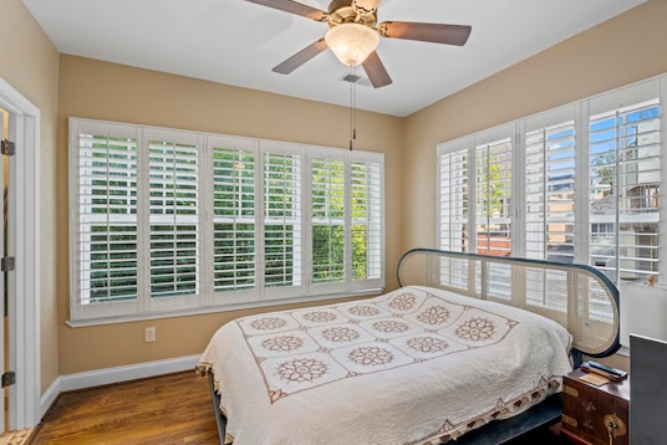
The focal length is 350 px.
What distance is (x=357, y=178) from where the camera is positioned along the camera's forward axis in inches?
162

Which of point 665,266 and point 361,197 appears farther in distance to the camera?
point 361,197

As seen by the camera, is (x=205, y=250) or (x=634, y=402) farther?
(x=205, y=250)

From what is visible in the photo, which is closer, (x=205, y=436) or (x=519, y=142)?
(x=205, y=436)

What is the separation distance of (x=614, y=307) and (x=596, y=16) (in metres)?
1.88

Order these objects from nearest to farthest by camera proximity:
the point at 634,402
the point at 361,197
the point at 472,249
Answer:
the point at 634,402 → the point at 472,249 → the point at 361,197

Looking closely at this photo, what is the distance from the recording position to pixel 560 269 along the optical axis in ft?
7.87

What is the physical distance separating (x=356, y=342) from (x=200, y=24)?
2408 mm

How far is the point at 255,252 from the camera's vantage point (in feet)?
11.7

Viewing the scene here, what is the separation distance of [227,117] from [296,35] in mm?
1244

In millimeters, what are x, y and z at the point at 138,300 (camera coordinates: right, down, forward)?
(-1696, 680, 3156)

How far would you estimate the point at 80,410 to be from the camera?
105 inches

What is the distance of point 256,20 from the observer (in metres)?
2.41

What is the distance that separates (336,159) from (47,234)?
2.64 m

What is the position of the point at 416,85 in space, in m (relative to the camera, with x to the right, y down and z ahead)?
(0.81, -1.34, 3.42)

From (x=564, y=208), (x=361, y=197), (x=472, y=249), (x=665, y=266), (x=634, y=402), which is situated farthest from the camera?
(x=361, y=197)

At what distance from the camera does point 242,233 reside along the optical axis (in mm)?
3505

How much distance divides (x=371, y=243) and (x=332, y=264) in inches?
22.2

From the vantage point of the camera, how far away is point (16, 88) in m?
2.21

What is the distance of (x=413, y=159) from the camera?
13.9ft

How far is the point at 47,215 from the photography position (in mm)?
2734

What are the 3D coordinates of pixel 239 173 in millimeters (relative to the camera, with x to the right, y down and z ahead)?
(-921, -484, 3517)

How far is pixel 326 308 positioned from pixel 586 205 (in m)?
2.10
